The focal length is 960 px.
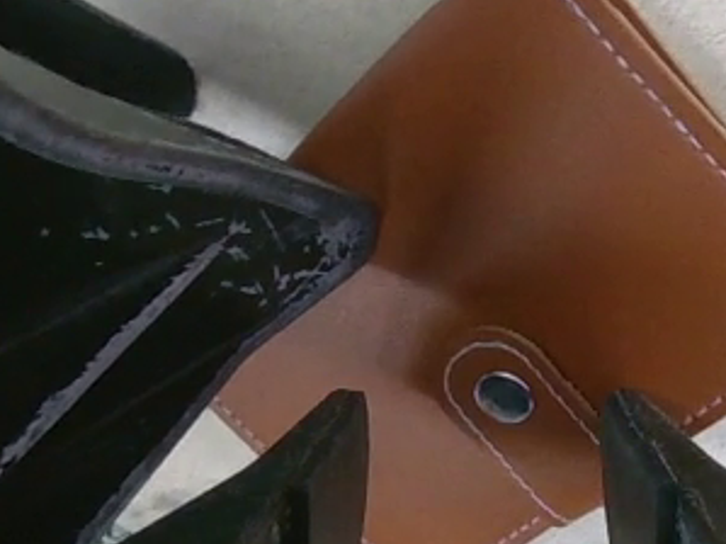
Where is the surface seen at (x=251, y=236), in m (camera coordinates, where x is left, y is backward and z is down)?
(0.014, -0.128, -0.005)

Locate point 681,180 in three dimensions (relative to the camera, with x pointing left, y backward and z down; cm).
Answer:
(-4.5, -13.1, -1.3)

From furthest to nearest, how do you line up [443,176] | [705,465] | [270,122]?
1. [270,122]
2. [443,176]
3. [705,465]

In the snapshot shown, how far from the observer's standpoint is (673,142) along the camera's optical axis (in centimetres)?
12.9

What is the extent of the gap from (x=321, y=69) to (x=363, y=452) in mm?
69

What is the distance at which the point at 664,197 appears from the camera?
0.133m

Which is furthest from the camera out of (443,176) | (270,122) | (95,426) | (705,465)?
(270,122)

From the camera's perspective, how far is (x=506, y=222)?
14.4cm

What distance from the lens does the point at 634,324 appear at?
0.141m

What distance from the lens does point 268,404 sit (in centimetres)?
17.6

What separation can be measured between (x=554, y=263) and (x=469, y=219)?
0.015m

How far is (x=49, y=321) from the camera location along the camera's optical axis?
4.38 inches

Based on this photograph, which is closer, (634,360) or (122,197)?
(122,197)

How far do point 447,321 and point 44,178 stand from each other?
7.3cm

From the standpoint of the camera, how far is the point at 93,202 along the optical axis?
0.107 meters

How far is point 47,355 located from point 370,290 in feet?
0.197

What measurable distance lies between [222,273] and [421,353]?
0.043 meters

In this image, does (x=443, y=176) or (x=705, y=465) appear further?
(x=443, y=176)

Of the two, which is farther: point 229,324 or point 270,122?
point 270,122

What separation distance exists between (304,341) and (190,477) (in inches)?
2.77

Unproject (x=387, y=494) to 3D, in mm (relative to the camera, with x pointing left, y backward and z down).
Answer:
(-5, -173, 40)

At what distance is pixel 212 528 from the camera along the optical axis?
0.092 meters

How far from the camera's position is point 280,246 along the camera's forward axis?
134 mm
